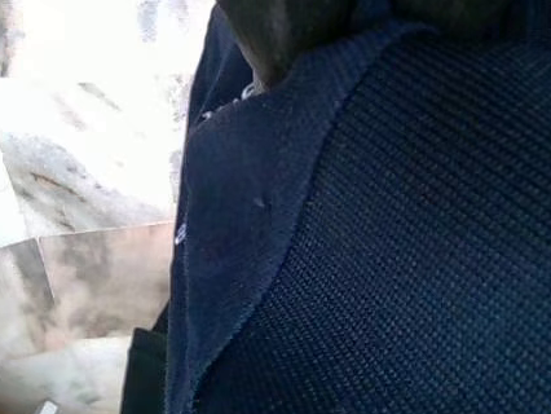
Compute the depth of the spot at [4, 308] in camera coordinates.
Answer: 117.6 cm, roughly.
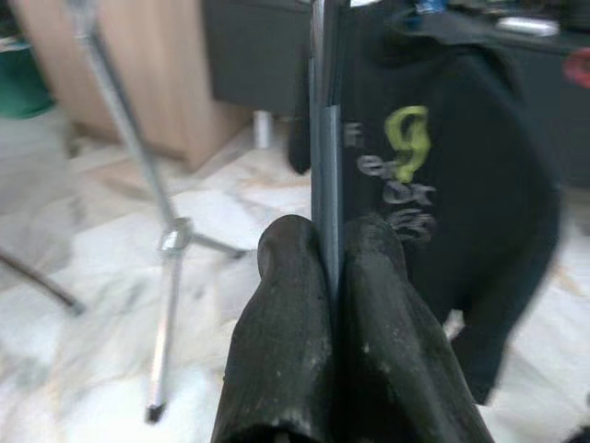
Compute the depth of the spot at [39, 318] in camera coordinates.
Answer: 85.6 cm, roughly.
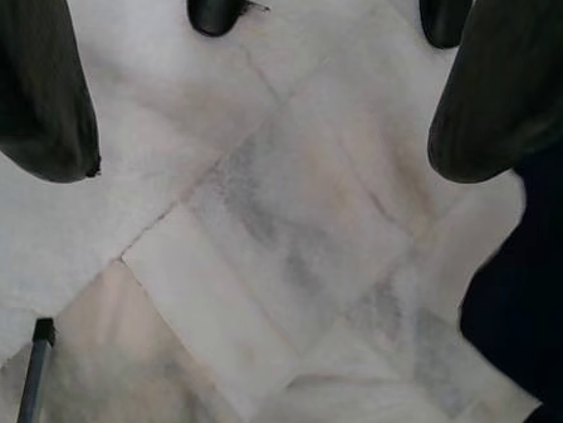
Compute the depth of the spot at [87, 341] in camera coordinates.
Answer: 65.8 cm, roughly.
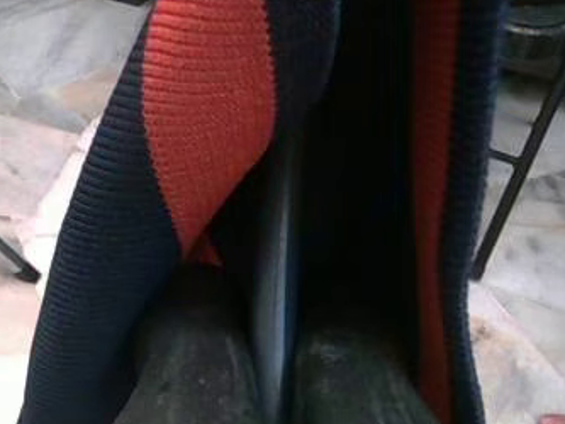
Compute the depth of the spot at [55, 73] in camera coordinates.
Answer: 134.5 cm, roughly.
